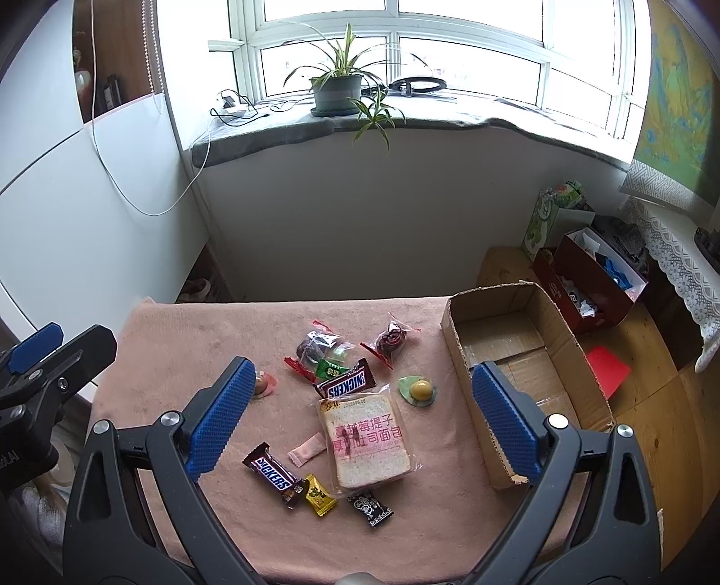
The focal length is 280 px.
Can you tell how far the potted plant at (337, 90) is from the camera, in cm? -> 60.0 cm
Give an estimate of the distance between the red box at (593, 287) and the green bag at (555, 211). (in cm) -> 26.4 cm
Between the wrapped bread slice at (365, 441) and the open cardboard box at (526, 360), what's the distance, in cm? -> 25.9 cm
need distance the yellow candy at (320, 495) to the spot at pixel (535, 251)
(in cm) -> 95.2 cm
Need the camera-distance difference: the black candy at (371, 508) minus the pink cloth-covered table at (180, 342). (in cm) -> -17.0 cm
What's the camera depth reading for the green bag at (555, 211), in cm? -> 69.1 cm
